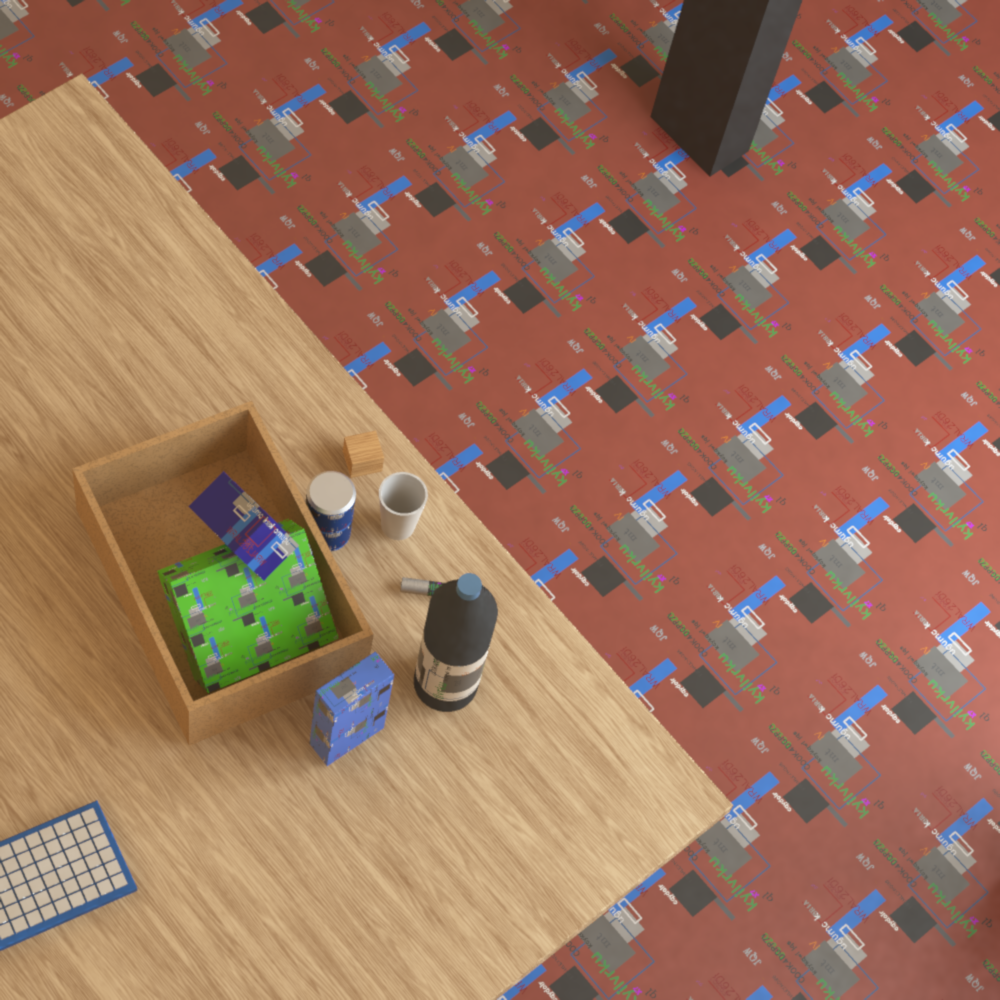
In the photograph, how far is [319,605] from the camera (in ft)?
10.168

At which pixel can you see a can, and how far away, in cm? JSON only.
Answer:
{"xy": [332, 506], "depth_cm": 312.9}

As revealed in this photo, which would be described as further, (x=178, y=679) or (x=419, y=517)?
(x=419, y=517)

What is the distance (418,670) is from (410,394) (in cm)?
105.6

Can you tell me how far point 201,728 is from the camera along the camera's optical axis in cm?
304.7

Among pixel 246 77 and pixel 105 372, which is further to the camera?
pixel 246 77

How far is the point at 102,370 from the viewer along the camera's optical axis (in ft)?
10.897

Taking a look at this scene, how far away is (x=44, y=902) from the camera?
9.666 feet

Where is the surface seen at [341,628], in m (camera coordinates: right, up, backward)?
(-0.213, -0.173, -3.162)

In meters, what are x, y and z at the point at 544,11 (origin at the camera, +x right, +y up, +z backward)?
(0.085, 0.934, -4.489)

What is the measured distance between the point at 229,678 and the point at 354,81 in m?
1.642

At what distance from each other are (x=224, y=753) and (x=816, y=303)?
1.651 metres

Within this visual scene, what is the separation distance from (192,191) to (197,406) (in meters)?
0.999

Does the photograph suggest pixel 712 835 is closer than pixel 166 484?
No

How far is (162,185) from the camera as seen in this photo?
11.402 feet

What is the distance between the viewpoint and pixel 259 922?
298.4 centimetres

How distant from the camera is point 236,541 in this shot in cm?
301.4

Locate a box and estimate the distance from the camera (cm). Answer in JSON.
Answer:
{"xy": [243, 526], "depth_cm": 302.2}

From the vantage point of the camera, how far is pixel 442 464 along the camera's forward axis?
4015 millimetres
